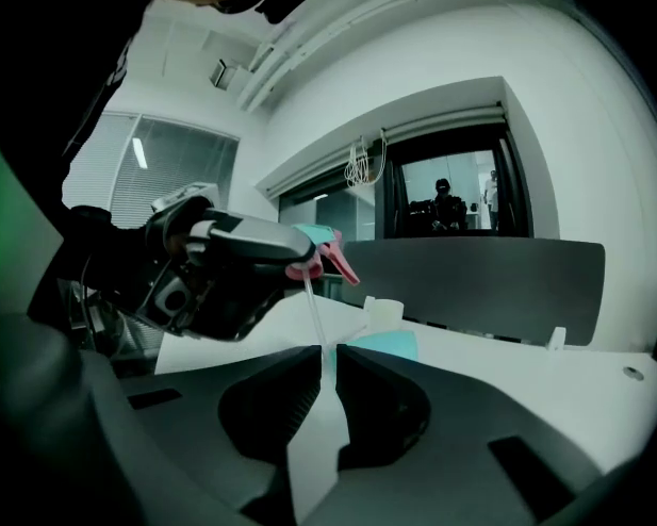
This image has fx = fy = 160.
Operator: What's the z-distance of the point at column 472, row 307 from the camera?
(1) 31.3 centimetres (2) 19.2 centimetres (3) 11.7 centimetres (4) 51.3 centimetres
Robot: 1
Operator: What is the depth value of the point at column 400, row 315?
(1) 9.9 centimetres (2) 5.2 centimetres (3) 18.5 centimetres (4) 34.7 centimetres
Robot: 4
Operator: Between the point at column 342, row 177 and the point at column 401, row 247, which is at greater depth?
(1) the point at column 342, row 177 (2) the point at column 401, row 247
Robot: 1
